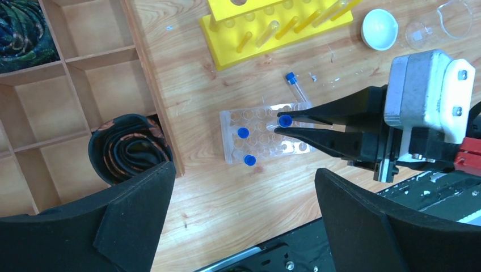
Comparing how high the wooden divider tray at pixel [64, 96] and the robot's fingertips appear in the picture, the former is higher.
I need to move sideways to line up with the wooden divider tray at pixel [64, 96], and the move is 24 centimetres left.
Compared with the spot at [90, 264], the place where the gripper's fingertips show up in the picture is higher.
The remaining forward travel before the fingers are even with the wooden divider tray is 16 centimetres.
